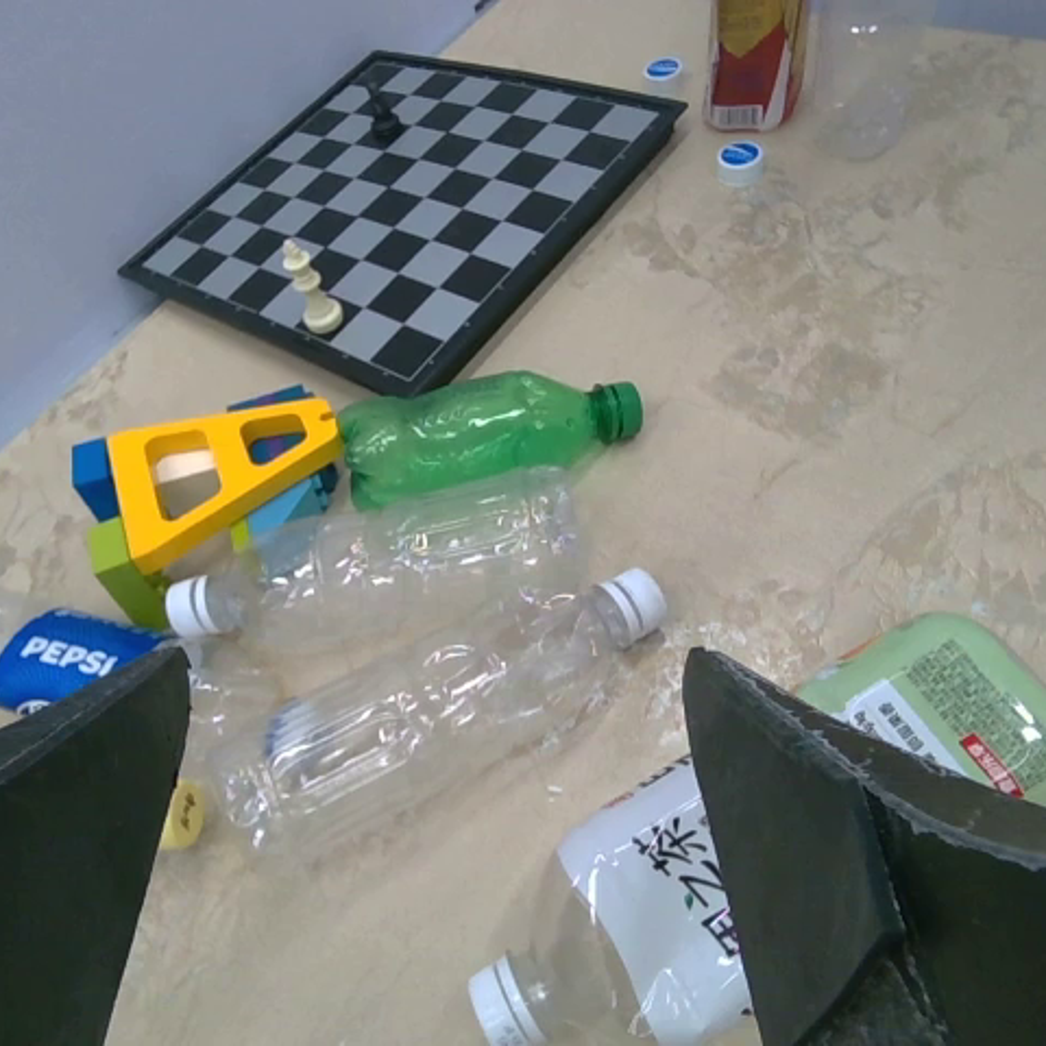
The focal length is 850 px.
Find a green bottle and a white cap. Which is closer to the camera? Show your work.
Green bottle: at (489, 426), depth ≈ 43.3 cm
White cap: at (497, 1001), depth ≈ 29.0 cm
Depths: 29.0 < 43.3
Answer: white cap
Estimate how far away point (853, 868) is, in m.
0.084
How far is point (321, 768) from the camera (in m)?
0.335
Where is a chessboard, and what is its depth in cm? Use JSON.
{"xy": [430, 229], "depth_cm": 58.3}
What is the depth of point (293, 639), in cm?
42.7
